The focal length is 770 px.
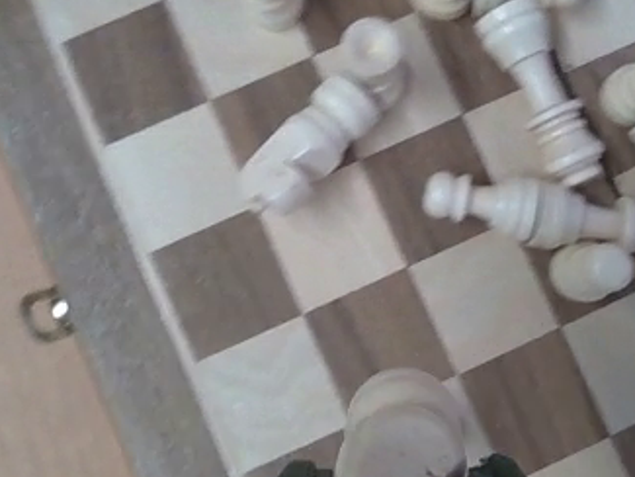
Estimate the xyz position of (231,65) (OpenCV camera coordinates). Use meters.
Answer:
(-0.022, -0.046, 0.205)

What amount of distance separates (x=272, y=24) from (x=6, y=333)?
116mm

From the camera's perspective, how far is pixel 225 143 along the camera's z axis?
0.668 ft

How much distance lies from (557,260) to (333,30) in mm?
84

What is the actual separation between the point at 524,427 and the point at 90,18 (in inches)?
6.16

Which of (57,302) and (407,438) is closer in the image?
(407,438)

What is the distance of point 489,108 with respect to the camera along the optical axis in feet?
0.655

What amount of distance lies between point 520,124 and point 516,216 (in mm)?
30

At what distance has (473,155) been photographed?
0.199 metres

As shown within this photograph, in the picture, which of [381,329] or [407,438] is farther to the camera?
[381,329]

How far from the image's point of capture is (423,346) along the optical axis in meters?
0.196

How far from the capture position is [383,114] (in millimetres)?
201

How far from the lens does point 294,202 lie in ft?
0.605

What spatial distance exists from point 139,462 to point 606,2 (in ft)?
0.565

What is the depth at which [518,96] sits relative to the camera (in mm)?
199

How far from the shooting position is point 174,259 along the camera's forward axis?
7.96 inches

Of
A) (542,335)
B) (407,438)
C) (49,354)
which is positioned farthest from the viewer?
(49,354)

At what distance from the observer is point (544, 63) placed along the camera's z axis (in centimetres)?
18.6

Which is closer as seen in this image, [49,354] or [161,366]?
[161,366]

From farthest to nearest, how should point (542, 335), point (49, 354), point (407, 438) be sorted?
point (49, 354)
point (542, 335)
point (407, 438)

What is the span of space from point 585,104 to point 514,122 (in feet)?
0.064

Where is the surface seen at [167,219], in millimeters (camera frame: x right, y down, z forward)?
(-39, -5, 203)

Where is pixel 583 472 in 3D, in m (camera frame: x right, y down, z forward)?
(0.068, 0.060, 0.191)
